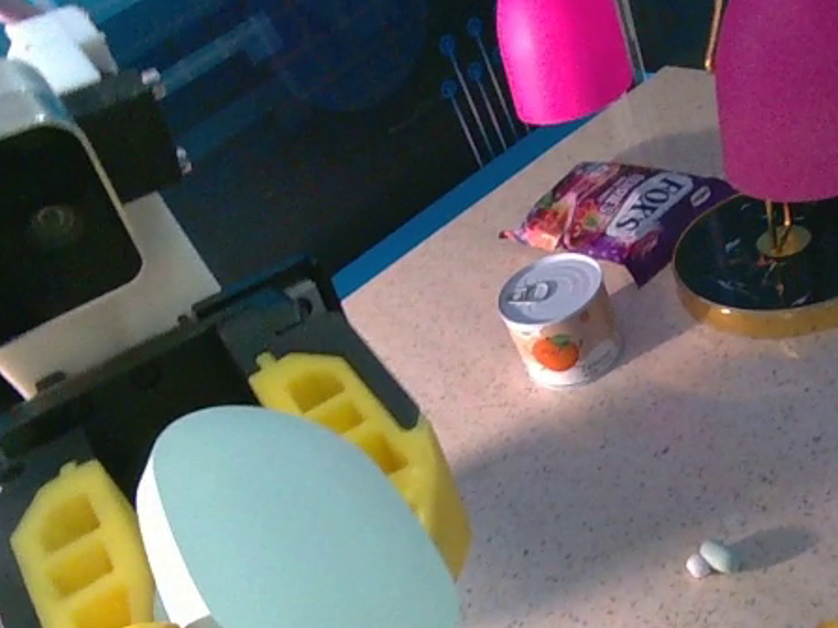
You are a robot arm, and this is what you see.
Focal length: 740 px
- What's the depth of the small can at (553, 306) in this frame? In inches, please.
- Roughly 19.3 in.
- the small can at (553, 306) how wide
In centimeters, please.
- Roughly 6.8 cm.
